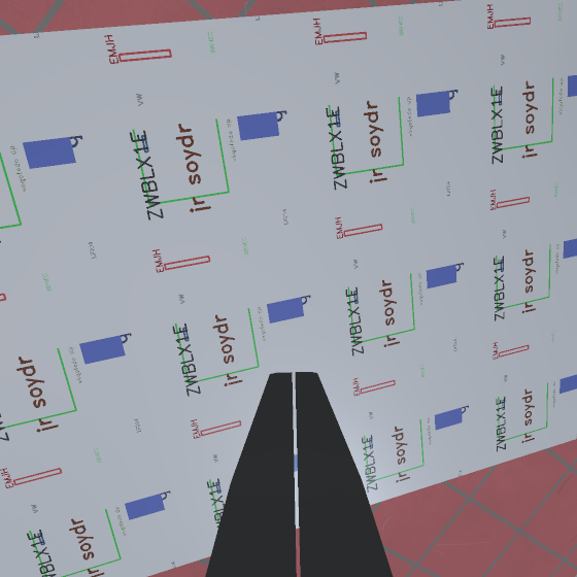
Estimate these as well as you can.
Question: Looking at this photo, what's the depth of pixel (1, 83)? Roughly is fine.
Answer: Around 14 centimetres.

Question: What is the distance between the camera and pixel (438, 498)? Roughly is fine.
Answer: Around 23 centimetres.

Question: More than 28 centimetres between the camera and pixel (163, 224)? (Y/N)
Answer: N.

Question: Which is closer to where the photo was taken from, pixel (293, 32) or pixel (561, 491)?
Answer: Pixel (293, 32).

Question: At what distance from the camera does pixel (88, 275) appear? Roughly is fine.
Answer: Around 16 centimetres.

Question: Is pixel (10, 281) less than 7 centimetres from the camera? (Y/N)
Answer: N.

Question: Please estimate how far pixel (10, 281) lies from pixel (561, 491). Roughly is fine.
Answer: Around 28 centimetres.

Question: Can you estimate how far pixel (163, 224) is from pixel (88, 275)? Roughly is fine.
Answer: Around 3 centimetres.

